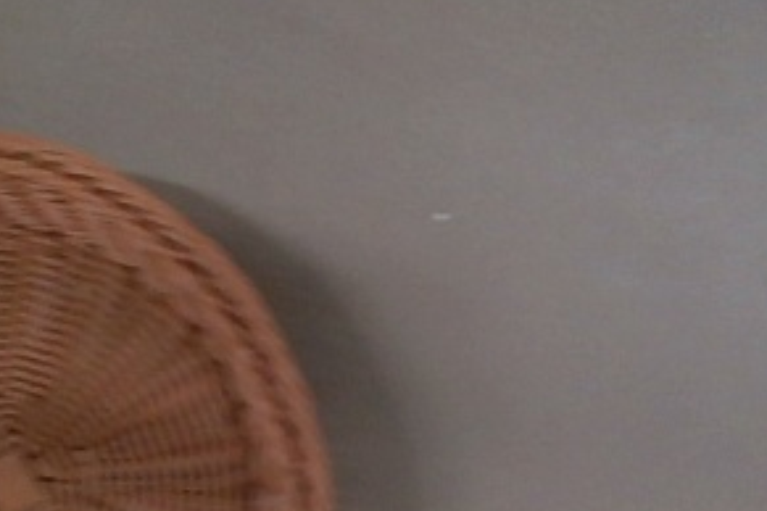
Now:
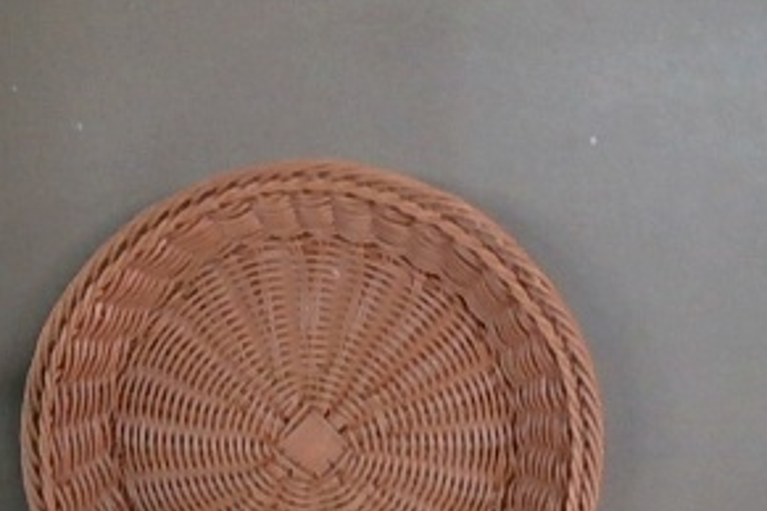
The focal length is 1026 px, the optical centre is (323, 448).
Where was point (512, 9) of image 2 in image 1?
[380, 22]
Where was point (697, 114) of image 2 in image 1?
[581, 221]
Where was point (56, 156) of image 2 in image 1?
out of view
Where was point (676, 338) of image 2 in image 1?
[485, 492]
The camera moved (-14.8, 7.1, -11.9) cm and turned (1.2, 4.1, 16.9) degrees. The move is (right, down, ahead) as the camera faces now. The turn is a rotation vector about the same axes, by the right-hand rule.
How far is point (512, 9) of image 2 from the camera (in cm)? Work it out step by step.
In image 1: (380, 22)
Lens distortion: small
Corrected for the turn = (380, 22) rotated by (-1.2, -4.1, -16.9) degrees = (185, 58)
Shift in x = 185 - 512 = -327 px
Pixels from centre = 185 - 323 = -138 px
Depth = (focal length * move right - pixels from centre * move ahead) / shift = (1026 * (-14.8) - (-138) * (-11.9)) / (-327) = (-15184.8 - 1642.2) / (-327) = -16827 / (-327) = 51.5 cm
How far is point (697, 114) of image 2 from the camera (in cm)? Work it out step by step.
In image 1: (581, 221)
Lens distortion: small
Corrected for the turn = (581, 221) rotated by (-1.2, -4.1, -16.9) degrees = (432, 193)
Shift in x = 432 - 697 = -265 px
Pixels from centre = 432 - 323 = 109 px
Depth = (focal length * move right - pixels from centre * move ahead) / shift = (1026 * (-14.8) - 109 * (-11.9)) / (-265) = (-15184.8 - (-1297.1)) / (-265) = -13887.7 / (-265) = 52.4 cm
